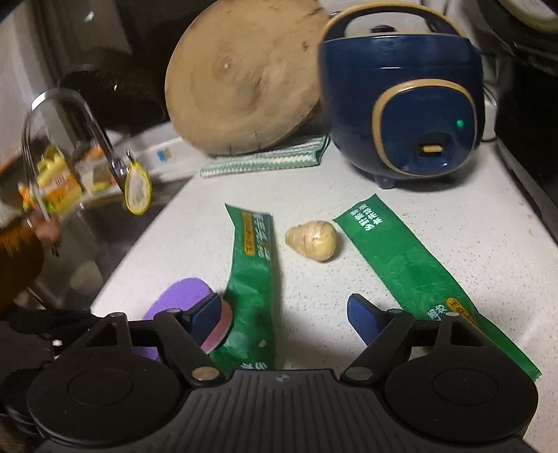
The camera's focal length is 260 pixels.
(1) The surface at column 144, row 182 is how far from the camera? Tell me briefly.
Solution: Looks like 534 millimetres.
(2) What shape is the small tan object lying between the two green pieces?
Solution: It is a small, rounded lump, a bit like a potato.
(3) Which has more distance from the camera: the surface at column 255, row 278 or the surface at column 135, row 141? Tell me briefly.
Solution: The surface at column 135, row 141 is deeper.
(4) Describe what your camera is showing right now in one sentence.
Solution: Behind the black gripper parts in the foreground, a pale speckled counter holds two flat green pieces, a small tan rounded object, a purple roll-shaped object and a dark blue appliance, with a round wooden board at the back and a sink area on the left.
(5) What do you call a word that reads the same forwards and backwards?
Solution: A palindrome
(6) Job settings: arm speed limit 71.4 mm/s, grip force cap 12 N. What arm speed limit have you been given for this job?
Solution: The arm speed limit is 71.4 mm/s.
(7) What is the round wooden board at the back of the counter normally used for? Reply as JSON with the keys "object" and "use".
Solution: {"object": "round wooden board", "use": "cutting or serving food"}
(8) Less than 90 millimetres between the lens and the surface at column 74, row 358? (yes/no)
Solution: Yes
